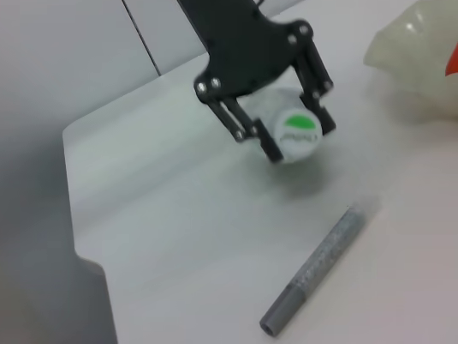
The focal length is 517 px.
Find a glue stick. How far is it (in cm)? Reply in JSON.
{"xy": [298, 137], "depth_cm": 38.5}
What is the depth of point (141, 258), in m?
0.442
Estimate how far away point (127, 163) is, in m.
0.622
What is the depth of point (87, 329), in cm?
100.6
